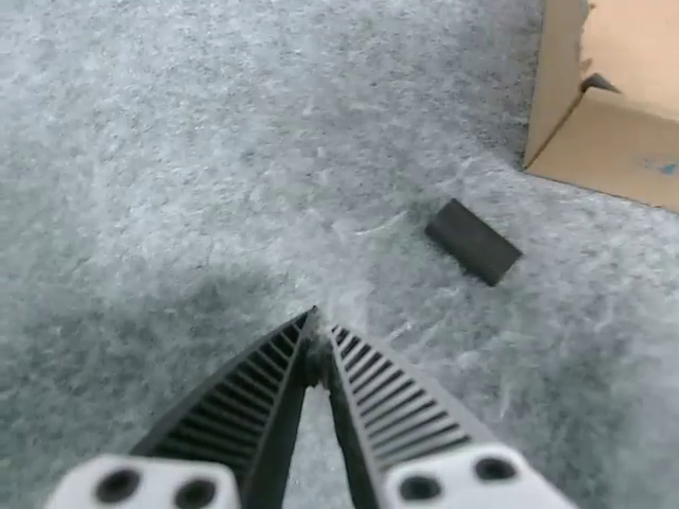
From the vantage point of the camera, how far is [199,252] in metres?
0.182

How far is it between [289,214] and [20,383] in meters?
0.109

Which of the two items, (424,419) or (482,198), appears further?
(482,198)

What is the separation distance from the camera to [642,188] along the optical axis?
19.4 centimetres

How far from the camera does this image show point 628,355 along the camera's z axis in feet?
0.580

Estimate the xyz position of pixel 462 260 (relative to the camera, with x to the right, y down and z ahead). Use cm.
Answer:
(4.7, 0.3, 18.2)

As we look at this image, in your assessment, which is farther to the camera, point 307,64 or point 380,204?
point 307,64

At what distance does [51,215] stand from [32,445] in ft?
0.272

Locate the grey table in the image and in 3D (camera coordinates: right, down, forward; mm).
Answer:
(127, 127), at (-88, -53, 201)

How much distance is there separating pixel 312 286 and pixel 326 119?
0.078 metres

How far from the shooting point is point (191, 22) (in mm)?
226

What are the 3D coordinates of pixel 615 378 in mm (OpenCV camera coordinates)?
(100, 45, 173)

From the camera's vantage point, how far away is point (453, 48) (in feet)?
0.759

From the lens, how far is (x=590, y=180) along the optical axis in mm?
198

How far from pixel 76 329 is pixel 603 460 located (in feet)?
0.611

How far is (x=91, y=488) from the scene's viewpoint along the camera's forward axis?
2.75 inches

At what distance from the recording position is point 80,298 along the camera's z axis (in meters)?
0.173
